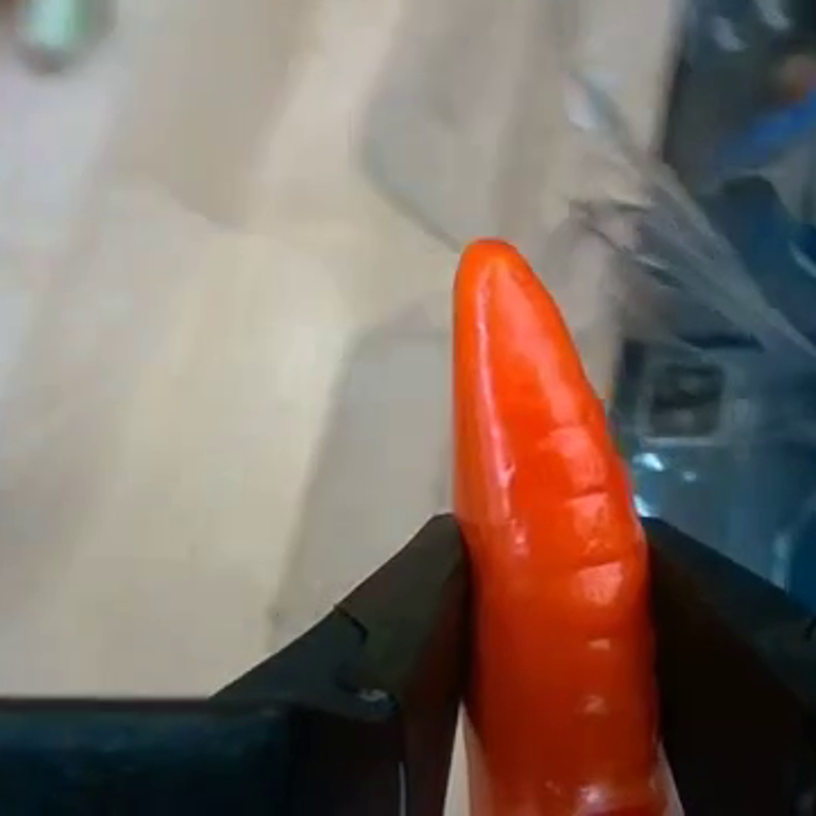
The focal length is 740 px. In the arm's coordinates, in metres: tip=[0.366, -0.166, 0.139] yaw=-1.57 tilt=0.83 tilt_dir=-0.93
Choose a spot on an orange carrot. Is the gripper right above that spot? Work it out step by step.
Orange carrot: at (554, 545)
Going straight down, the gripper lands at: (172, 519)
Error right in the picture ≈ -0.016 m (measured parallel to the ground, though from here the point appears right of the landing spot)
Error up in the picture ≈ 0.001 m
Picture right, in the arm's axes = (cos(yaw), sin(yaw)) = (cos(-1.57), sin(-1.57)) = (0.001, -1.000)
Picture up, in the arm's axes = (-sin(yaw), cos(yaw)) = (1.000, 0.001)
Move = error right · picture right + error up · picture up = -0.016 · (0.001, -1.000) + 0.001 · (1.000, 0.001) = (0.001, 0.016) m
New position = tip + move = (0.366, -0.166) + (0.001, 0.016) = (0.367, -0.150) m
Length of the move = √(0.001² + 0.016²) = 0.016 m
Lined up (within 0.02 m)? 0.016 < 0.02, so yes
